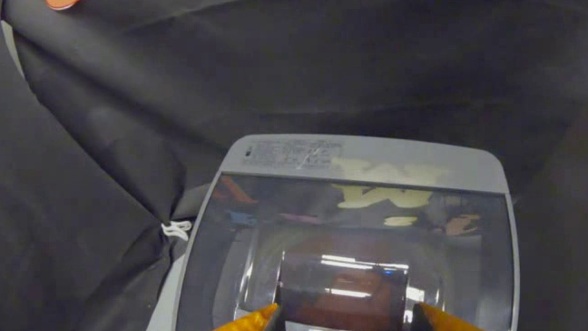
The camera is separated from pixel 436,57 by 19.1 in.
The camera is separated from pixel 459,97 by 22.1 in.
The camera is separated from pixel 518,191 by 31.5 in.
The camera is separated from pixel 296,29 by 19.2 in.
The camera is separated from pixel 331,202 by 12.4 in.
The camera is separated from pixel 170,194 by 41.0 in.
